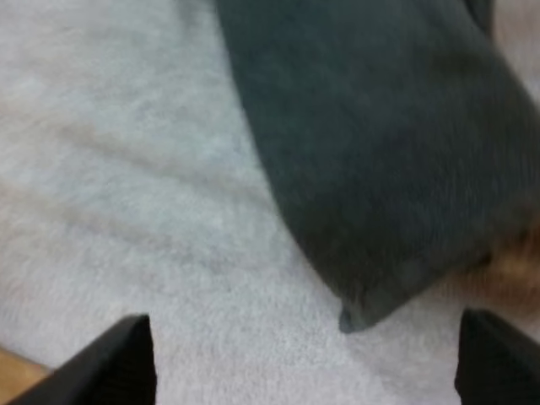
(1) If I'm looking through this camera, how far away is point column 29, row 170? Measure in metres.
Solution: approximately 0.308 metres
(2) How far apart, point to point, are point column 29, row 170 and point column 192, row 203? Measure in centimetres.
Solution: approximately 11.1 centimetres
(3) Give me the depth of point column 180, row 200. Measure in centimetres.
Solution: approximately 27.3 centimetres
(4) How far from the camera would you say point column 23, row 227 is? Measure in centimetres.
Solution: approximately 31.5 centimetres
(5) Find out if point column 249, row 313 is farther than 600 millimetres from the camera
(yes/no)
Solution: no
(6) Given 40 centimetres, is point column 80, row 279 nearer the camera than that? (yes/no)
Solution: yes
